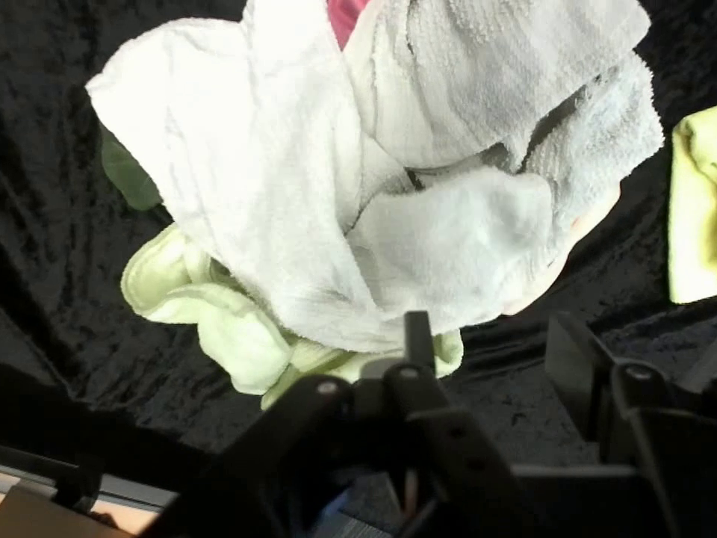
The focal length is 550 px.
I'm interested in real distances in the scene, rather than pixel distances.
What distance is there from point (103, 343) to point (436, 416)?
377mm

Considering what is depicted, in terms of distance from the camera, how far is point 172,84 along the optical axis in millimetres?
315

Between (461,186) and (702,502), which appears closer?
(702,502)

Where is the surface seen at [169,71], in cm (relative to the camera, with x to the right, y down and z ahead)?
(-10.7, -11.3, 32.1)

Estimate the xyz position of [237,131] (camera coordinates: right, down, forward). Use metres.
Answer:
(-0.068, -0.078, 0.316)

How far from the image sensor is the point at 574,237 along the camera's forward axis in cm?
42.3

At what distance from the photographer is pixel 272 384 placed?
0.356 m

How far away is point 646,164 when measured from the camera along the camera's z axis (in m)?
0.441

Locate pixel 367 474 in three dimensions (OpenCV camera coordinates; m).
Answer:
(0.002, 0.045, 0.120)

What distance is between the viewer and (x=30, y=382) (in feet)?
1.373

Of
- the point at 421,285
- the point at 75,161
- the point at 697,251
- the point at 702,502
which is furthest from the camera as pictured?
the point at 697,251

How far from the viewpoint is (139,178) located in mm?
357

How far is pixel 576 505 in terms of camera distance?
0.281 ft

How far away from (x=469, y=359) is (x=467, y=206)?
20.1 centimetres

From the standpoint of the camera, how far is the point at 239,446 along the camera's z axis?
3.99 inches

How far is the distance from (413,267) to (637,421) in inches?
8.42

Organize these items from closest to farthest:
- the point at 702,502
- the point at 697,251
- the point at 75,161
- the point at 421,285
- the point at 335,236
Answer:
the point at 702,502, the point at 335,236, the point at 421,285, the point at 75,161, the point at 697,251

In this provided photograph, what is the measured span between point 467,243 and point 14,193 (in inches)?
11.84

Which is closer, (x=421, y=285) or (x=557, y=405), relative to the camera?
(x=421, y=285)

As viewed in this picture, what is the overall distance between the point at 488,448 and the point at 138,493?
0.916 metres

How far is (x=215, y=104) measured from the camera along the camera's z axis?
12.50 inches

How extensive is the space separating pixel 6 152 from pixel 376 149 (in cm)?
24.5

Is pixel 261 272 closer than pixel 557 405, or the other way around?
pixel 261 272
